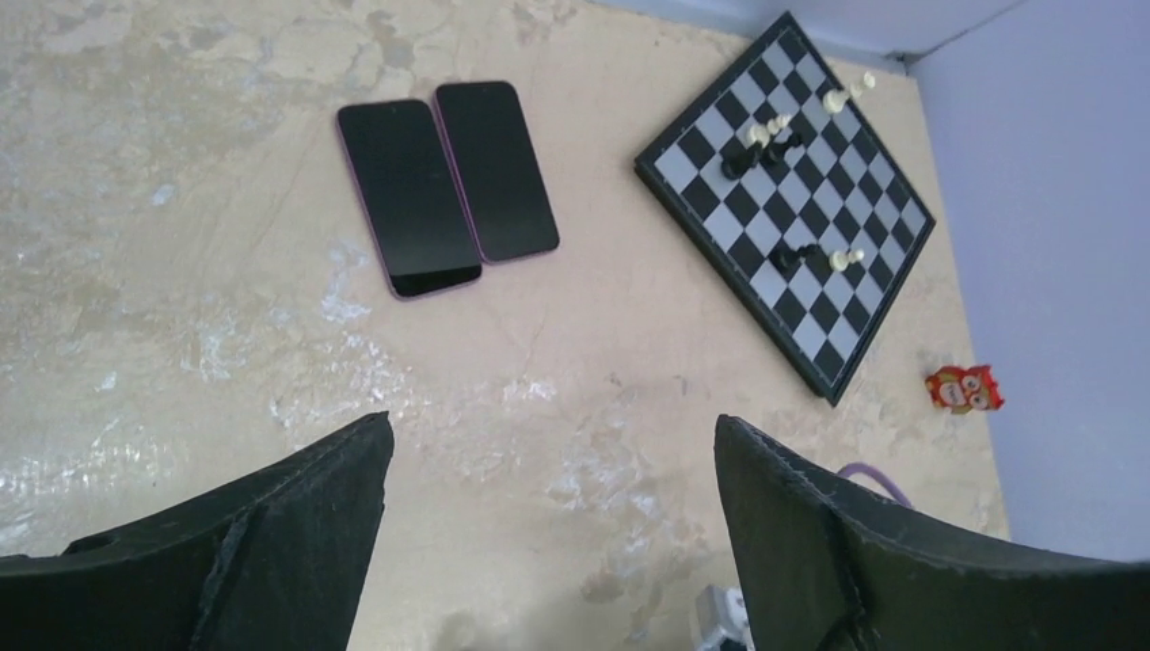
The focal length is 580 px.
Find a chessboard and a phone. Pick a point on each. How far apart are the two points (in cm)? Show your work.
Chessboard: pixel (831, 200), depth ≈ 62.9 cm
Phone: pixel (396, 156), depth ≈ 42.5 cm
Gap in the image plane ≈ 40.6 cm
Depth gap = 62.9 − 42.5 = 20.4 cm
Straight-line distance = √(gap in the image plane² + depth gap²) = √(40.6² + 20.4²) = 45.4 cm
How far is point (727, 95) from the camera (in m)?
0.580
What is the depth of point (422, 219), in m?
0.428
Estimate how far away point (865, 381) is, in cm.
64.0
